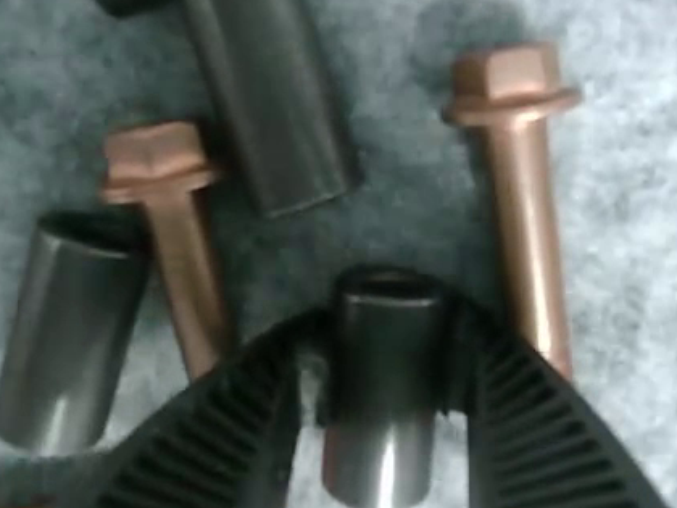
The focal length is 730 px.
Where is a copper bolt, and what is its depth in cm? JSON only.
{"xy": [523, 215], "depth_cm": 10.6}
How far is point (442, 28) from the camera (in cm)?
11.1
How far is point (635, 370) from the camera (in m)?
0.121
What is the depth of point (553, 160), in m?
0.115
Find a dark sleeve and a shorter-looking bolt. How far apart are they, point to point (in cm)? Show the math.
Dark sleeve: at (382, 376), depth ≈ 10.6 cm
Shorter-looking bolt: at (178, 231), depth ≈ 10.7 cm
Difference in the image plane ≈ 3.7 cm
Depth difference = 10.7 - 10.6 = 0.1 cm
Total distance = sqrt(difference in the image plane^2 + depth difference^2) = sqrt(3.7^2 + 0.1^2) = 3.7 cm
